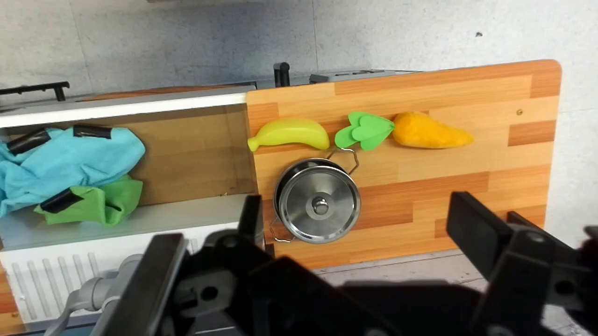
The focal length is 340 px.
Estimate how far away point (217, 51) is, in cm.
92.0
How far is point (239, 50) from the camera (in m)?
0.926
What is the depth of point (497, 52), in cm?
99.7
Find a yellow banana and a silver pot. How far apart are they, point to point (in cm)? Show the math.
Yellow banana: pixel (287, 129), depth ≈ 39.4 cm
Silver pot: pixel (316, 199), depth ≈ 40.8 cm
Difference across the image ≈ 8.9 cm
Depth difference = 40.8 − 39.4 = 1.4 cm
Distance = √(difference across the image² + depth difference²) = √(8.9² + 1.4²) = 9.0 cm
